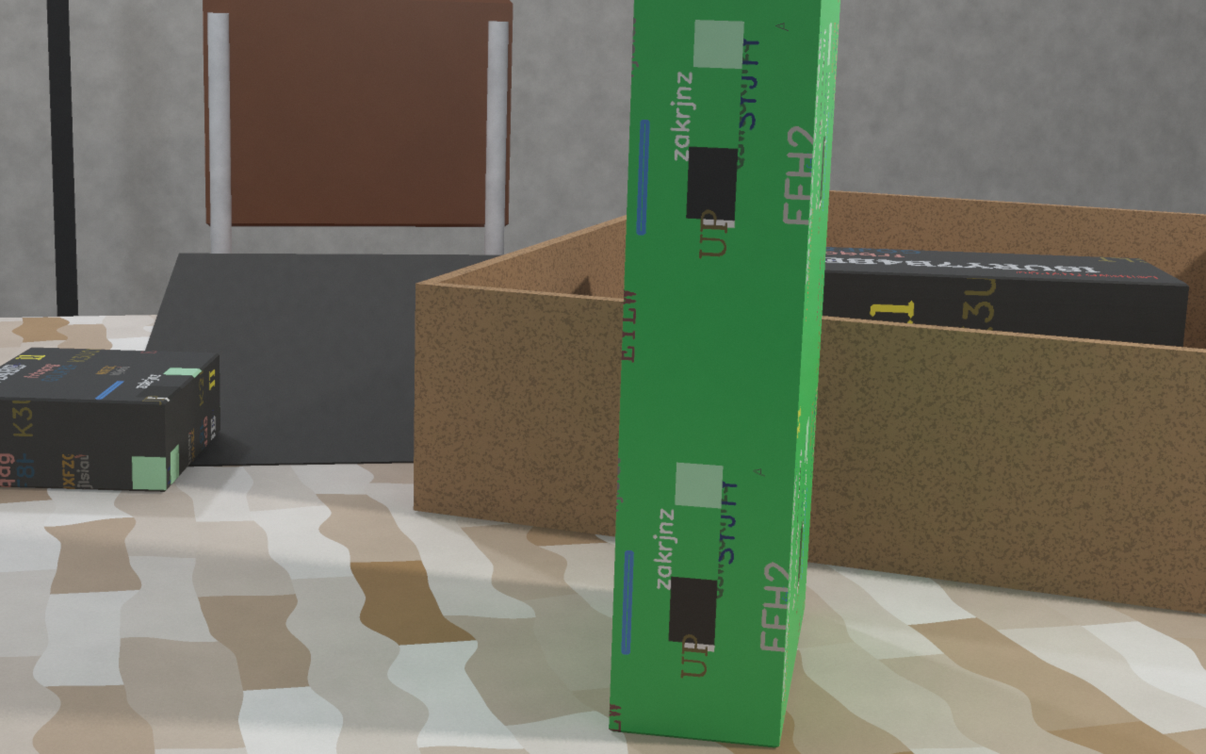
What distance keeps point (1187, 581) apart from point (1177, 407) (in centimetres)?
5.1

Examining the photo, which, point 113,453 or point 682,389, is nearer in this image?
point 682,389

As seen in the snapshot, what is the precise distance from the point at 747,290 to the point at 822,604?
14.8 centimetres

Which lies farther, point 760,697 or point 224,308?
point 224,308

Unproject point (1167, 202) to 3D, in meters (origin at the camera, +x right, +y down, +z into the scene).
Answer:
(1.556, -0.481, 4.817)

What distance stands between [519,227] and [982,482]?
3.936m

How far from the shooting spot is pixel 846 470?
522 mm

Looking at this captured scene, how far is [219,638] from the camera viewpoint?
45.5cm

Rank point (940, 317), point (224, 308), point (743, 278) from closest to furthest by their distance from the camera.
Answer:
point (743, 278) → point (940, 317) → point (224, 308)

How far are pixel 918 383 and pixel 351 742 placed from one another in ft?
0.673

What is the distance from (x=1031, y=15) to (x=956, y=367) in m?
4.335

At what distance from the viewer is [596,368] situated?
1.778ft

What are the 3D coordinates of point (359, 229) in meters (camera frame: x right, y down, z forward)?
(-0.601, -0.364, 4.319)

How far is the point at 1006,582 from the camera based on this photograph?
20.20 inches

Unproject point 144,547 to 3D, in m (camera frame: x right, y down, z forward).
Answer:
(-0.138, 0.051, 0.528)

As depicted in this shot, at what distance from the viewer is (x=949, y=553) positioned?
517 millimetres

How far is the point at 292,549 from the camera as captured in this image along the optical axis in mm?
530

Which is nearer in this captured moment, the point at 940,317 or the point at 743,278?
the point at 743,278

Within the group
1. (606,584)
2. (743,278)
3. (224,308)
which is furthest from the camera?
(224,308)

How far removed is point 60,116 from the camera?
2.813m

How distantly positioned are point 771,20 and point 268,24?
6.850 feet

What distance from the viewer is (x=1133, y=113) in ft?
15.543

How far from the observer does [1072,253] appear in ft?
2.801
